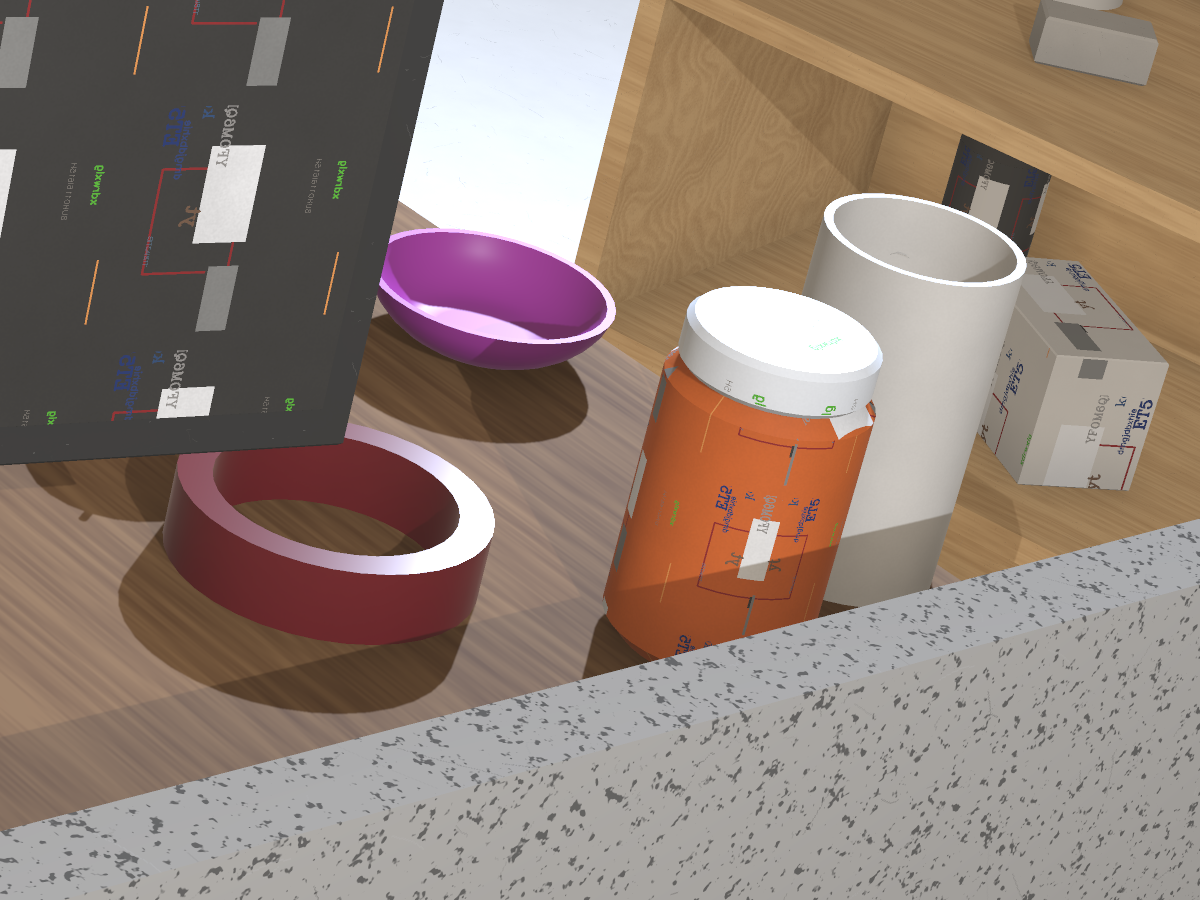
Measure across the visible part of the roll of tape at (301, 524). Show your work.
True span ≈ 9.6 cm
Endpoints: (171, 494), (484, 566)
Span in the image = √((484 − 171)² + (566 − 494)²) = 321 px
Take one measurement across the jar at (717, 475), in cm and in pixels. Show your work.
True span ≈ 6.4 cm
Endpoints: (640, 455), (848, 510)
Span in the image = √((848 − 640)² + (510 − 455)²) = 215 px
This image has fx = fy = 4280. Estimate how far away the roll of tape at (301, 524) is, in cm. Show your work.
Distance = focal length × true span ÷ span in the image = 4280 × 9.6 ÷ 321 = 128.0 cm
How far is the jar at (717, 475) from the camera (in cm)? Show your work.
Distance = focal length × true span ÷ span in the image = 4280 × 6.4 ÷ 215 = 127.4 cm
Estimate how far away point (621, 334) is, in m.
2.313
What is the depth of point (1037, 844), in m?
0.874
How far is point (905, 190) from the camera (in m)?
2.540
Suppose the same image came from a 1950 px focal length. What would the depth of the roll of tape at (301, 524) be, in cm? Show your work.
Distance = focal length × true span ÷ span in the image = 1950 × 9.6 ÷ 321 = 58.3 cm
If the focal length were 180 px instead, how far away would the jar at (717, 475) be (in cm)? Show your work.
Distance = focal length × true span ÷ span in the image = 180 × 6.4 ÷ 215 = 5.4 cm
